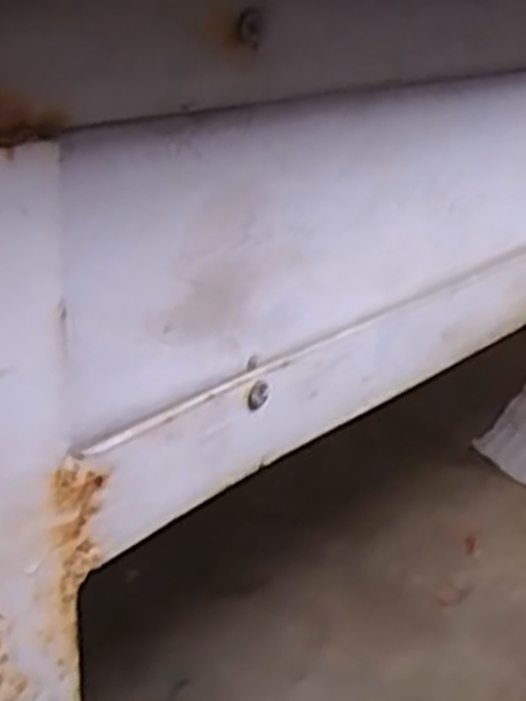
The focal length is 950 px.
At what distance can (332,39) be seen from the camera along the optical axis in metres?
0.259

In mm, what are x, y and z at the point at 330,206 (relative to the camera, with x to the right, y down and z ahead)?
(21, -44, 290)

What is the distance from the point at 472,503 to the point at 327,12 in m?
1.156

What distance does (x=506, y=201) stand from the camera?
0.370m

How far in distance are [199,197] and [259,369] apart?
59mm

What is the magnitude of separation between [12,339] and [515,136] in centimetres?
22.6

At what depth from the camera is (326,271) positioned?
0.297 metres

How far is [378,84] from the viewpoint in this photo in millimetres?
283

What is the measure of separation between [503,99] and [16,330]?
0.698 feet

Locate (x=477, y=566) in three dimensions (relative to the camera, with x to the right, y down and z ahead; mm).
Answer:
(277, 277, 1230)

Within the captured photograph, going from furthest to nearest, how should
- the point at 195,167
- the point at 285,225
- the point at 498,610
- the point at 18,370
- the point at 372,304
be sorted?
the point at 498,610
the point at 372,304
the point at 285,225
the point at 195,167
the point at 18,370

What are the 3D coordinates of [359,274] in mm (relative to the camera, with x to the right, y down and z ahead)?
(32, -25, 310)

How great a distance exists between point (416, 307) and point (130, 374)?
12.9cm

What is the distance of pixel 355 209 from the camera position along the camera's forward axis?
0.982 feet

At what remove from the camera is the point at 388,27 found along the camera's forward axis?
0.273 metres

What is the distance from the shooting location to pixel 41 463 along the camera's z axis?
9.05 inches

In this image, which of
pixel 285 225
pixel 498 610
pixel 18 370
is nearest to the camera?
pixel 18 370

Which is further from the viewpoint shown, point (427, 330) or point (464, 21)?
point (427, 330)

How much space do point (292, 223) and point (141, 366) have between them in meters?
0.066

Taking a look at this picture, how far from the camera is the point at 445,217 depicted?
13.34 inches

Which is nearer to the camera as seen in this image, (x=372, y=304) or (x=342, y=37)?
(x=342, y=37)

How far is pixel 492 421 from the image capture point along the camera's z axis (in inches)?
61.67

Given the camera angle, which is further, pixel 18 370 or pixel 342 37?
pixel 342 37
